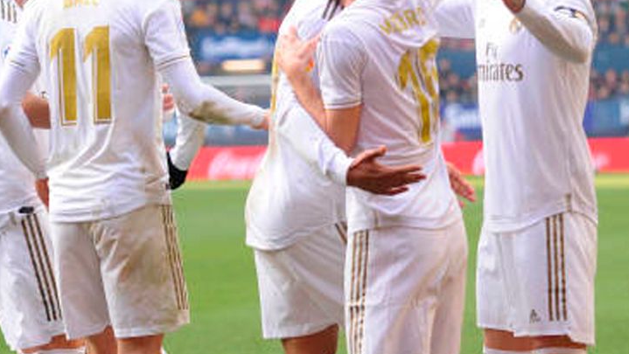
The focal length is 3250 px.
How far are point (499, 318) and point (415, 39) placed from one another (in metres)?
1.47

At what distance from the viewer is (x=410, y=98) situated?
1014 cm

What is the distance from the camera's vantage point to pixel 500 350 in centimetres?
1139

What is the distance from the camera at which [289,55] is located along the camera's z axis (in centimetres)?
1039

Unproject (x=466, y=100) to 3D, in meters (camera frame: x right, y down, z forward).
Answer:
(3.67, -1.86, 78.30)

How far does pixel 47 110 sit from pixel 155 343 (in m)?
1.14

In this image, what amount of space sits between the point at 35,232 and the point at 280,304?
141 cm

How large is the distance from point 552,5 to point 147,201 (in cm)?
153

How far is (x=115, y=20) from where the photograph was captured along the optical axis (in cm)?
1079

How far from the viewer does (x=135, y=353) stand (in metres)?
11.0

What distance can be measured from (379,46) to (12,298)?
2.67 meters

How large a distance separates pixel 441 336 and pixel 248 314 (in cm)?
1490

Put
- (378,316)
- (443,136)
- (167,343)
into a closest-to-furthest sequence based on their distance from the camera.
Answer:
(378,316)
(167,343)
(443,136)

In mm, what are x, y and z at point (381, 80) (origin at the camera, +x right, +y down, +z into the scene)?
(207, -295, 9959)

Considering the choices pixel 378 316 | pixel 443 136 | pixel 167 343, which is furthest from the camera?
pixel 443 136

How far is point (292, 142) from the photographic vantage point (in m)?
10.3

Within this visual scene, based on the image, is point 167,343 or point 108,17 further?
point 167,343

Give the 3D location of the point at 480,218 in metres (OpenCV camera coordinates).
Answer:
(2.15, 0.54, 41.94)

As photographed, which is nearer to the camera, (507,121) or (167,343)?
(507,121)

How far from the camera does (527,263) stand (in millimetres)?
10995

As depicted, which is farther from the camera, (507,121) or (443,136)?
(443,136)

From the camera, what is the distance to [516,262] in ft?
36.3

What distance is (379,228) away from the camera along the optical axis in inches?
400
